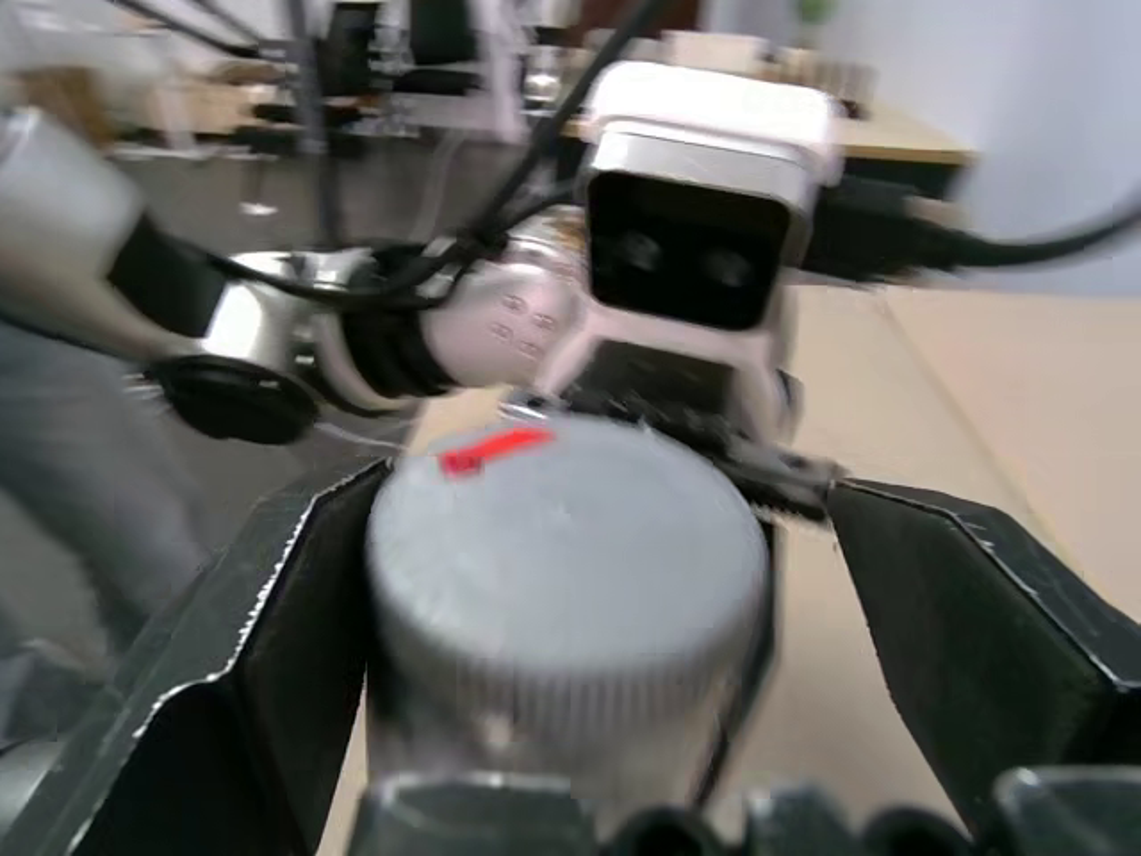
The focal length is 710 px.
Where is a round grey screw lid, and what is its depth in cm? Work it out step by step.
Pixel: (567, 569)
Opposite edges: (368, 539), (759, 610)
Apparent size = sqrt((759 - 368)**2 + (610 - 539)**2) = 397 px
Actual size ~ 4.5 cm
Depth = focal length * actual size / apparent size = 710 * 4.5 / 397 = 8.0 cm
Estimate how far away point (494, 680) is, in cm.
6.9
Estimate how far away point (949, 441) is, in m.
0.472
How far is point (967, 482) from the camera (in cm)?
43.4
